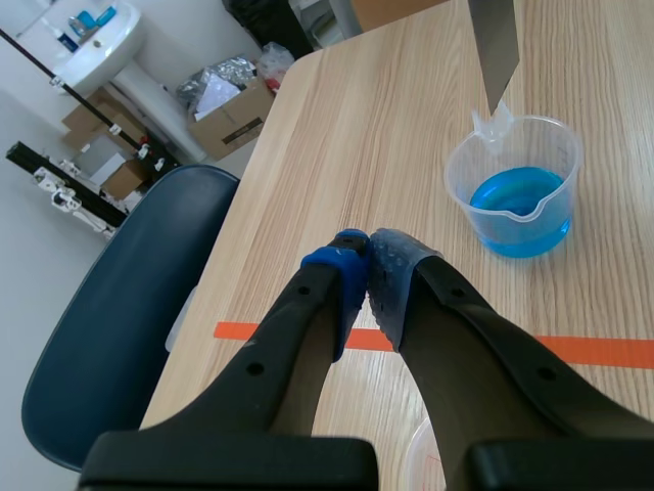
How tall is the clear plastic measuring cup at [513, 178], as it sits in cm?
I'd say 8.8 cm.
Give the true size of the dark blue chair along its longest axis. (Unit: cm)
It measures roughly 41.1 cm.
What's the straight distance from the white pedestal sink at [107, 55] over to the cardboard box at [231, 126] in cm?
Looks like 64.1 cm.
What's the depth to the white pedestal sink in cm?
Maybe 183.4 cm.
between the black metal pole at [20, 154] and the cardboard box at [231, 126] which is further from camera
The more distant is the cardboard box.
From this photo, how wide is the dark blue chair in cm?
I'd say 13.2 cm.
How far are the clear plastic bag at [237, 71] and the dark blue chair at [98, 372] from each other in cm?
I get 202.8 cm.
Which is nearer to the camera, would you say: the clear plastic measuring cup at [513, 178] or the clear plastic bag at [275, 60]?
That would be the clear plastic measuring cup.
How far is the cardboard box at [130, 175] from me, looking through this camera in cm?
Somewhere near 208.2 cm.
